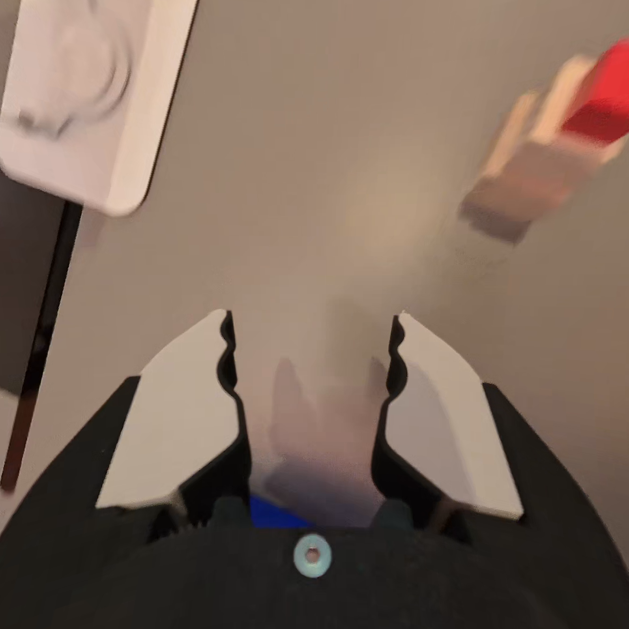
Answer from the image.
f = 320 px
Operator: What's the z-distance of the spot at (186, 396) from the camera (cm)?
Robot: About 8.1 cm from the camera.
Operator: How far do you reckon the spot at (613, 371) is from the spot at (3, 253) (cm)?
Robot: 56.3 cm or so.
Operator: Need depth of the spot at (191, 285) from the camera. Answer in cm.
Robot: About 29.7 cm.
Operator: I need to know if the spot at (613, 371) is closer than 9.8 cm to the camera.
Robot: no
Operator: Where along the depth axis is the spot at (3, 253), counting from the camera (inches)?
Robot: Approximately 13.0 in.
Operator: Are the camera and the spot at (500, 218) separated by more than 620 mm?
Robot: no
